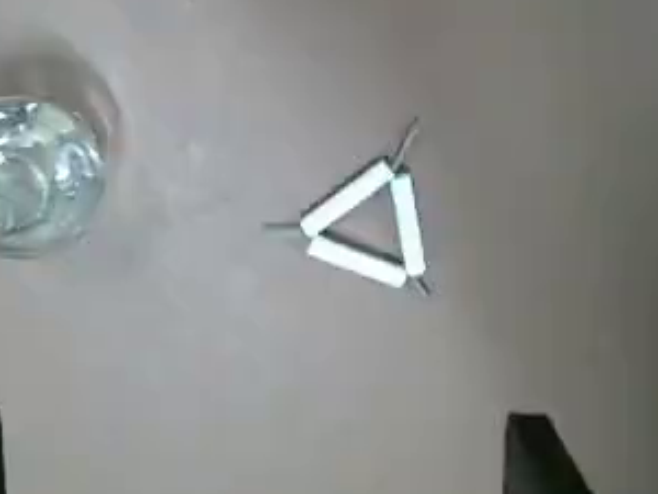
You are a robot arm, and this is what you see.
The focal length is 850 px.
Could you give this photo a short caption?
A white-sided triangle with wire ends lies on a bare grey surface near some clear glass.
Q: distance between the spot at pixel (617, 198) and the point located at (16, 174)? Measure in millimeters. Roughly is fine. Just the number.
306
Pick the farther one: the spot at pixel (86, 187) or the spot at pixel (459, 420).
spot at pixel (459, 420)
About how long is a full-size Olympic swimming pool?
An Olympic swimming pool is 50 metres long.
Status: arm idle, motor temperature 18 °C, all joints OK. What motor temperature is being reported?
The motor temperature is reported as 18 °C.
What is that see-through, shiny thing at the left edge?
A clear glass object, partly visible
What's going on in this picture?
Three white tubes with wire ends form a triangle on a plain greyish surface, with part of a clear glass object at the left and dark gripper tips at the bottom edge.
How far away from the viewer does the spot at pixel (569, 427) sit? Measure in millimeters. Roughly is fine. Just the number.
515
